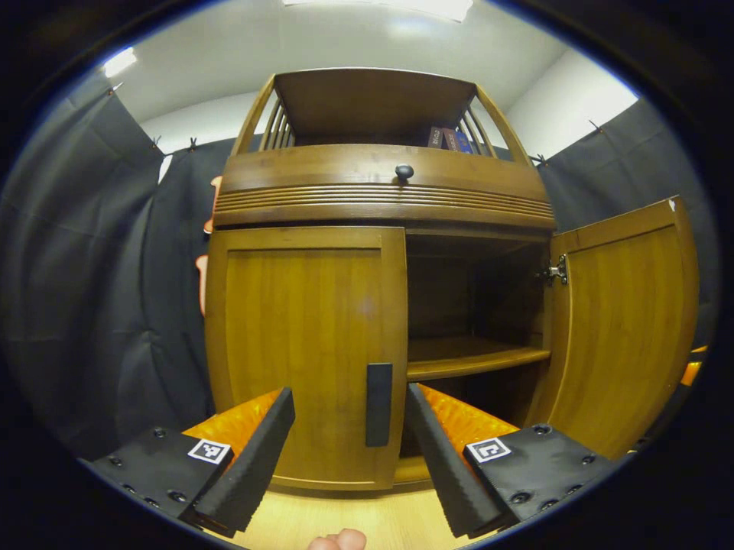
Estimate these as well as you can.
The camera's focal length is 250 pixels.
**Question:** the camera and the spot at <356, 108> less than 100 cm apart? Yes or no?
**Answer:** Yes.

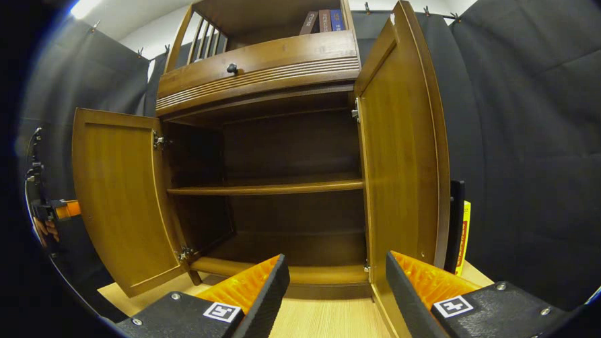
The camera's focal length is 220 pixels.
**Question:** the camera and the spot at <160, 153> less than 30 cm apart? Yes or no?
**Answer:** No.

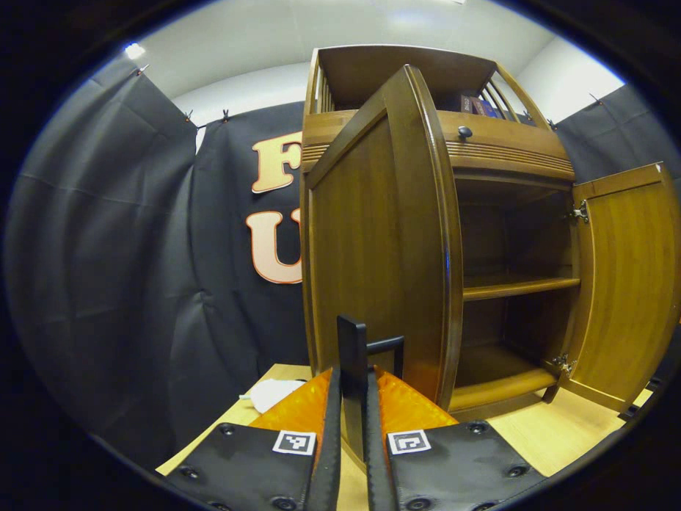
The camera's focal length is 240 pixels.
**Question:** the camera and the spot at <392, 387> less than 30 cm apart? Yes or no?
**Answer:** Yes.

